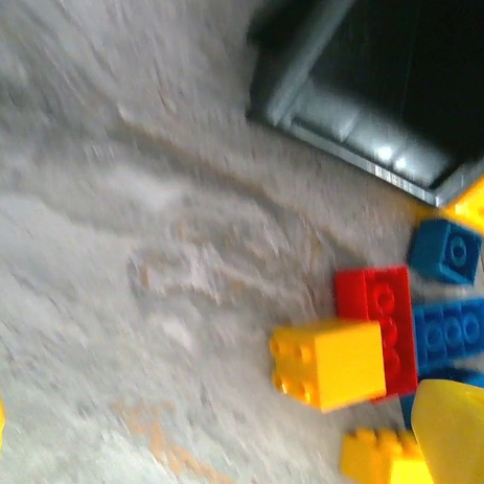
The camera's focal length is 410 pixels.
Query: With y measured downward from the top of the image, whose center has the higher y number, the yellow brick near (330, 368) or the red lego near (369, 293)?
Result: the yellow brick
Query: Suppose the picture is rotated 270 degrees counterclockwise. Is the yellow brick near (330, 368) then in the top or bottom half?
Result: bottom
